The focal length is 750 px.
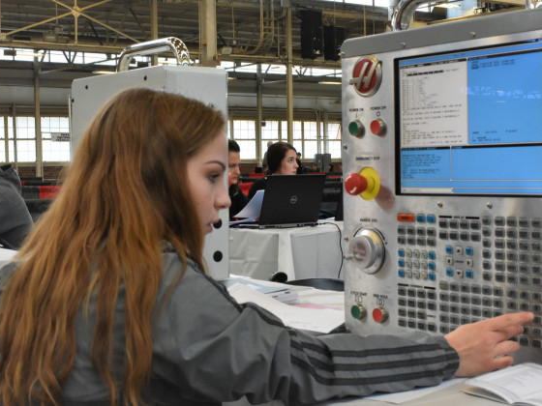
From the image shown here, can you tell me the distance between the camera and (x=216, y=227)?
2217mm

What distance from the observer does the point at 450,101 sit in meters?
1.17

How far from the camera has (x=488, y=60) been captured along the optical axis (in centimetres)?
112

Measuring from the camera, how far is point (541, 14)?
1.04 metres

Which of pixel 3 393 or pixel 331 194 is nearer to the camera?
pixel 3 393

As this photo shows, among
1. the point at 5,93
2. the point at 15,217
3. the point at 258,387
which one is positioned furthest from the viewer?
the point at 5,93

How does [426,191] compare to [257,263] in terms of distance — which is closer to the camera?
[426,191]

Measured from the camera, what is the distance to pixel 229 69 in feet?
57.8

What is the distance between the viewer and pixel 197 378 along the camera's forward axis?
2.88 feet

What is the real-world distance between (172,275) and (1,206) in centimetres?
301

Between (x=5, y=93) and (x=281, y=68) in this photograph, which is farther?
(x=281, y=68)

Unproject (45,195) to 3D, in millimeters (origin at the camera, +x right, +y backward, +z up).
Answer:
(-2262, -7611, 73)

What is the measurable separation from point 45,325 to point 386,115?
0.66 meters

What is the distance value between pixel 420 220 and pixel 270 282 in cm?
92

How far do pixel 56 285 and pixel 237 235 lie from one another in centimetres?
343

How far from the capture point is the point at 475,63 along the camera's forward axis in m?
1.14

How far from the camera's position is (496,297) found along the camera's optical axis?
109 cm

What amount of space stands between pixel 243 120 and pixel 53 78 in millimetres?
4837

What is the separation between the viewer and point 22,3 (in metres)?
12.6

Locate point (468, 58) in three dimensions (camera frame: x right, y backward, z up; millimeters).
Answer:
(303, -1144, 221)

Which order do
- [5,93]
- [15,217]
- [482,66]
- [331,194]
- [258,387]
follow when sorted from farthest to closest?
[5,93] > [331,194] > [15,217] > [482,66] > [258,387]

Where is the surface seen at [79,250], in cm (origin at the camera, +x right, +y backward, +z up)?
(-23, -90, -6)

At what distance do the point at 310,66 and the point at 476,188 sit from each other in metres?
13.5
